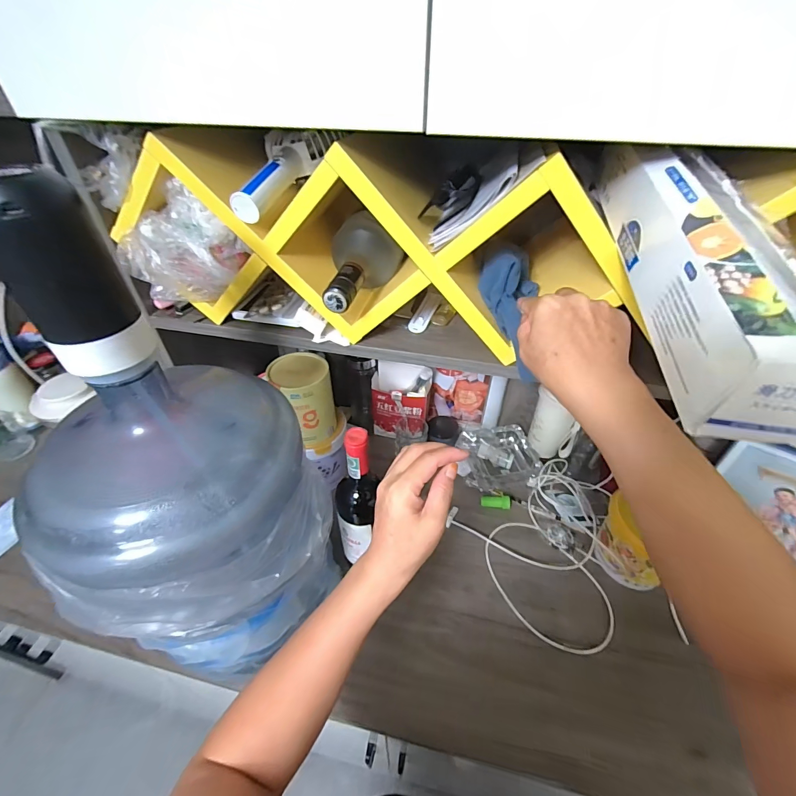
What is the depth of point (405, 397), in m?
0.779
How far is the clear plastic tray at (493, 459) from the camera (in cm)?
78.7
